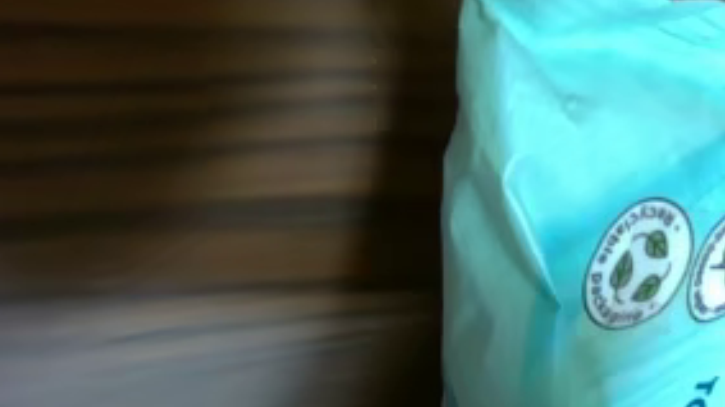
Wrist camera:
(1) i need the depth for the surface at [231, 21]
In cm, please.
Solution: 9.4 centimeters
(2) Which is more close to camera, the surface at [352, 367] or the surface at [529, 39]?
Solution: the surface at [529, 39]
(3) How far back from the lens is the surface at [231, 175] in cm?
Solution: 10.1 centimeters
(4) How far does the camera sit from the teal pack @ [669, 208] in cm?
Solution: 8.5 centimeters
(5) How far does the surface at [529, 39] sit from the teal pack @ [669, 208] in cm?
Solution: 2.3 centimeters
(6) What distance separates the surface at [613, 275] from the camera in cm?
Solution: 8.4 centimeters
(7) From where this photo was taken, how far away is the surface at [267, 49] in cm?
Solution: 9.6 centimeters
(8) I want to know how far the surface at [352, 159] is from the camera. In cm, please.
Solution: 10.3 centimeters
